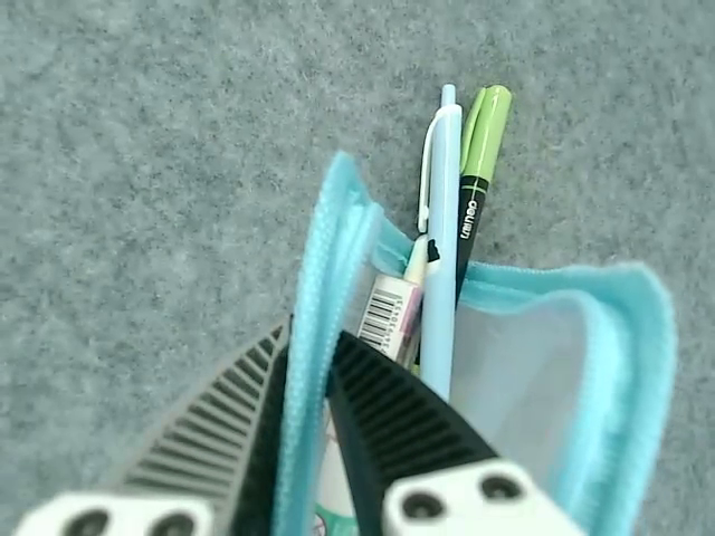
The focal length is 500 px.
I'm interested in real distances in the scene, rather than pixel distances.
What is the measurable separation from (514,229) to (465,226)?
0.04 m

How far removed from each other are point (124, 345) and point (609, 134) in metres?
0.20

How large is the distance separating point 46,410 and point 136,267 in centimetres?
5.3

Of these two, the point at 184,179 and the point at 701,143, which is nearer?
the point at 184,179

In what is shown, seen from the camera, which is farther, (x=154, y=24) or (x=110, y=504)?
(x=154, y=24)

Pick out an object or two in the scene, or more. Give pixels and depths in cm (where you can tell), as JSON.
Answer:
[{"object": "green pen", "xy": [483, 144], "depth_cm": 17.5}, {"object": "light-blue pen", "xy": [445, 246], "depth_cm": 15.9}, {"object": "barcode label", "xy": [388, 315], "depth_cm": 15.9}, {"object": "pouch", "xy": [526, 369]}]

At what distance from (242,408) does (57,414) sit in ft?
0.32

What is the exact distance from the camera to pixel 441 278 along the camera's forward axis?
16.1 centimetres

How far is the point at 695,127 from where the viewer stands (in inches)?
8.47

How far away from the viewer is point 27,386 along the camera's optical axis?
0.16m

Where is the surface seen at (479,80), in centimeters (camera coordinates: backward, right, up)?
(-18.7, 4.7, 7.2)

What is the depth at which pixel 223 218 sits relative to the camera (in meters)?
0.17

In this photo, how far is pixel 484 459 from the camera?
8.4 centimetres

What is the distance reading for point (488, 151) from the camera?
0.575 ft

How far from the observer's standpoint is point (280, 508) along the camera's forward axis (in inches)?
4.23

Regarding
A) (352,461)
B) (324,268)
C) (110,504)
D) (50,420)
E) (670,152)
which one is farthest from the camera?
(670,152)

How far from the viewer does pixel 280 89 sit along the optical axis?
0.17 m

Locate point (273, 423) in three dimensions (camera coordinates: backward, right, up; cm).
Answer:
(-10.5, -1.7, -3.1)
